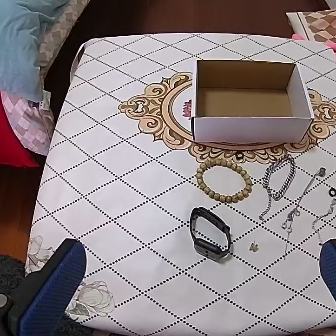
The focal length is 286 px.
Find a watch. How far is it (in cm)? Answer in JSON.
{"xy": [211, 235], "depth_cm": 39.4}
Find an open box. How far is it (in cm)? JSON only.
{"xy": [250, 121], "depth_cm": 40.9}
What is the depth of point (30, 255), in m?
0.37
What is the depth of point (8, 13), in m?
0.46
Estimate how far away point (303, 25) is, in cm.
96.9
